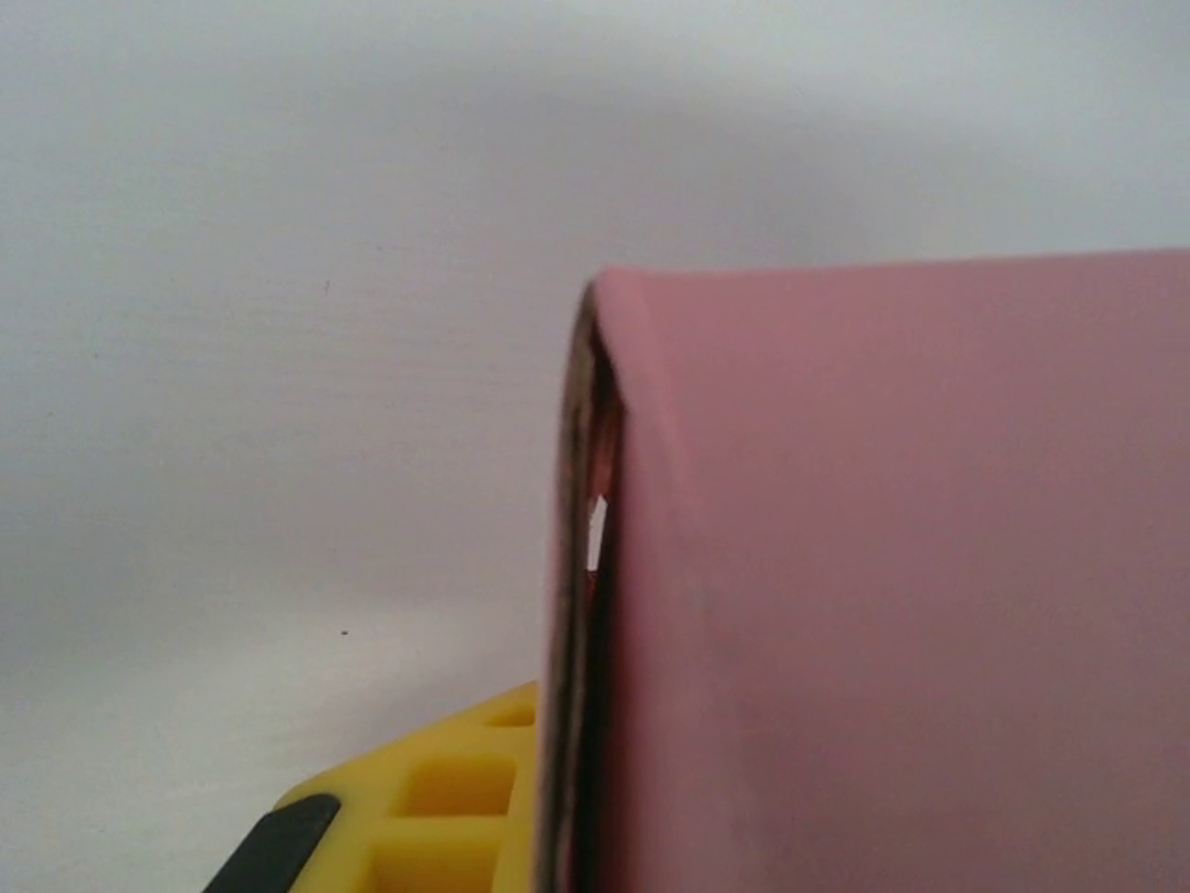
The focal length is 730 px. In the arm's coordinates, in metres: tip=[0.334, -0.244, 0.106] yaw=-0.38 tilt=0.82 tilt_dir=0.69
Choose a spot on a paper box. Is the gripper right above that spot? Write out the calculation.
Paper box: at (869, 650)
Where the gripper would land: (426, 673)
Offset right in the image ≈ -0.014 m, after correcting for the viewing angle (in raw pixels, the point is right of the landing spot)
Offset up in the image ≈ 0.010 m
Image right, in the arm's axes = (cos(yaw), sin(yaw)) = (cos(-0.38), sin(-0.38)) = (0.929, -0.371)
Image up, in the arm's axes = (-sin(yaw), cos(yaw)) = (0.371, 0.929)
Move = offset right × image right + offset up × image up = -0.014 × (0.929, -0.371) + 0.010 × (0.371, 0.929) = (-0.009, 0.014) m
New position = tip + move = (0.334, -0.244) + (-0.009, 0.014) = (0.325, -0.230) m
Distance to move = √((-0.009)² + 0.014²) = 0.017 m
Lined up (within 0.02 m)? 0.017 < 0.02, so yes
